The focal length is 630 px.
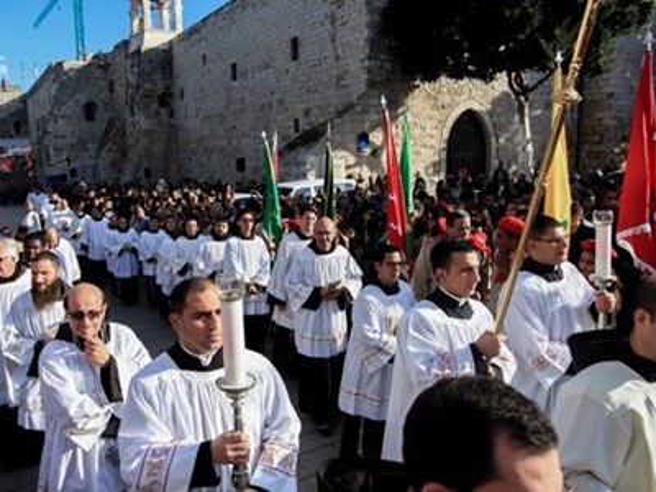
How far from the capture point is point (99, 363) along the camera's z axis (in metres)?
3.31

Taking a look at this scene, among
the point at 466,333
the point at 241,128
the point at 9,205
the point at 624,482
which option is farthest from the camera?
the point at 9,205

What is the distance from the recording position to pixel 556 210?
4.58 meters

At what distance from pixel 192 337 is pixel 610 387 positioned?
1.64 meters

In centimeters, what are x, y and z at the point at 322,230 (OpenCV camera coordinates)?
(-6, -15, 600)

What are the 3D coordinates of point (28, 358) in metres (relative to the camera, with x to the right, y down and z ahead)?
(-2.09, 0.79, 4.38)

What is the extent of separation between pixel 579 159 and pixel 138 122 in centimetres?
1966

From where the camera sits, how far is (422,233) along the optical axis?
7.39m

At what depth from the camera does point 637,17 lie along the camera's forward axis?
1751cm

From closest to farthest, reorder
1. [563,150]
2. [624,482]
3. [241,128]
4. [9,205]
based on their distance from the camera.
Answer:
[624,482], [563,150], [241,128], [9,205]

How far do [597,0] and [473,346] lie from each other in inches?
72.3

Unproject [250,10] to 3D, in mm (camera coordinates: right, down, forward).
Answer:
(-2925, -8823, 23611)

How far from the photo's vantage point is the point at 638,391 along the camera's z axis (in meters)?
2.20

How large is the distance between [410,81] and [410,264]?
13494mm

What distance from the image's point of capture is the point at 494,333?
127 inches

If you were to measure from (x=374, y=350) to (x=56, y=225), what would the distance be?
32.2ft

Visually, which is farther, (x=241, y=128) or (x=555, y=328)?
(x=241, y=128)

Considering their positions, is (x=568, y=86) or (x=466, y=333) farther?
(x=466, y=333)

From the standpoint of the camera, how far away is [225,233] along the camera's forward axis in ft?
27.0

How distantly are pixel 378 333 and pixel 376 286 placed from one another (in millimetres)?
373

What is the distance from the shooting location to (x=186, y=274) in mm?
9166

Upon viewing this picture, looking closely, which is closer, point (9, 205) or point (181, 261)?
point (181, 261)

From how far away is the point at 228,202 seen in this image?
527 inches
